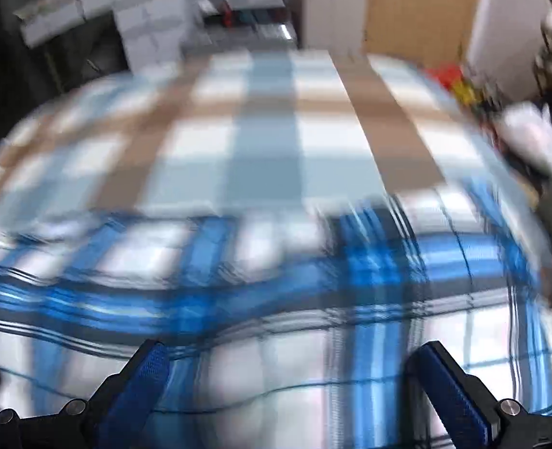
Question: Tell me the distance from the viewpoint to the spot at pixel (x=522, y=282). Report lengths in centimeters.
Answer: 11.0

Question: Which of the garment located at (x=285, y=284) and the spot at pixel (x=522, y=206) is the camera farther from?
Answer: spot at pixel (x=522, y=206)

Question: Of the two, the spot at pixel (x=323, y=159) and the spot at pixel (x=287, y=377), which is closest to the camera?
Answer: spot at pixel (x=287, y=377)

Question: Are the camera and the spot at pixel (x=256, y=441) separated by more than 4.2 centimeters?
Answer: yes

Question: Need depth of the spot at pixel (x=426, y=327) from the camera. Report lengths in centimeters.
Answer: 10.9

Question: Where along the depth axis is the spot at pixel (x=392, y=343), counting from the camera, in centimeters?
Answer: 10.9

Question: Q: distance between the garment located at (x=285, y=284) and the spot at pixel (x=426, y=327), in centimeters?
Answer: 6.5

